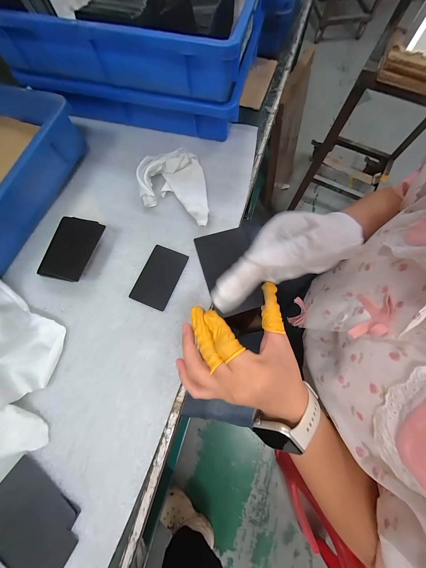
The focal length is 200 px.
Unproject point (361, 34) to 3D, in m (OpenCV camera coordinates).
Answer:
(1.040, -1.748, 1.406)

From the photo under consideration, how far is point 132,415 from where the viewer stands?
233 mm

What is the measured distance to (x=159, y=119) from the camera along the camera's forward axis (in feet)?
1.075

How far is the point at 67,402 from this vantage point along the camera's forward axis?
23.7cm

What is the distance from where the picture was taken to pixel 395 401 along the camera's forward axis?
0.489 ft

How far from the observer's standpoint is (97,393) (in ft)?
0.783

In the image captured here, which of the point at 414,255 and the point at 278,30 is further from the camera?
the point at 278,30

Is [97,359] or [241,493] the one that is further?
[241,493]

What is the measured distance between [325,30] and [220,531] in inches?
117.04

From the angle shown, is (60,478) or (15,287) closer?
(60,478)

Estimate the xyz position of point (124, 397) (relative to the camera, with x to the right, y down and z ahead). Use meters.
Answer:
(-0.104, 0.135, 0.238)

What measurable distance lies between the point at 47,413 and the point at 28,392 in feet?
0.108

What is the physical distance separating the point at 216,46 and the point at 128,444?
45.1 cm

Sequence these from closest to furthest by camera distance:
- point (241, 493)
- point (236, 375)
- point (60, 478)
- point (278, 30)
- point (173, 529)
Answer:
point (236, 375) → point (60, 478) → point (278, 30) → point (173, 529) → point (241, 493)

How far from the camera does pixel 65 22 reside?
233mm

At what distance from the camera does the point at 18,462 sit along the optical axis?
0.218 m

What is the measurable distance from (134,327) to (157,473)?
16.1cm

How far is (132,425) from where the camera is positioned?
9.03 inches

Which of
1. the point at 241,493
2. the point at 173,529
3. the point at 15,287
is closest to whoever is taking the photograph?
the point at 15,287

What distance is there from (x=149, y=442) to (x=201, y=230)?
273 millimetres

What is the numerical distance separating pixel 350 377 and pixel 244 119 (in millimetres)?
424

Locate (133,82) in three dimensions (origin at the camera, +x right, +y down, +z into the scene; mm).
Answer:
(-112, -285, 282)

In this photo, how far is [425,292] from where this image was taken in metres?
0.169
